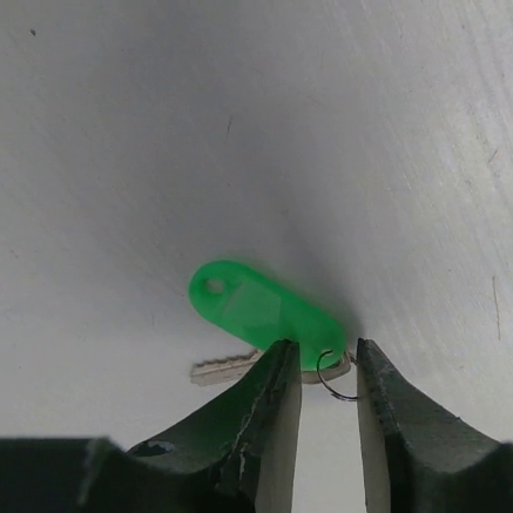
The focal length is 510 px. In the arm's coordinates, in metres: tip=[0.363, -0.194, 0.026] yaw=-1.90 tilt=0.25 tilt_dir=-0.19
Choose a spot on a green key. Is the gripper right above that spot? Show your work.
Green key: at (241, 302)
Where the gripper would land: (328, 338)
Gap right in the image ≈ -0.025 m
Gap up in the image ≈ 0.012 m
Image right, in the arm's axes = (cos(yaw), sin(yaw)) = (cos(-1.90), sin(-1.90)) = (-0.323, -0.946)
Image up, in the arm's axes = (-sin(yaw), cos(yaw)) = (0.946, -0.323)
Move = gap right × image right + gap up × image up = -0.025 × (-0.323, -0.946) + 0.012 × (0.946, -0.323) = (0.019, 0.020) m
New position = tip + move = (0.363, -0.194) + (0.019, 0.020) = (0.382, -0.174) m
Distance to move = √(0.019² + 0.020²) = 0.028 m
Lined up (within 0.02 m)? 0.028 ≥ 0.02, so no
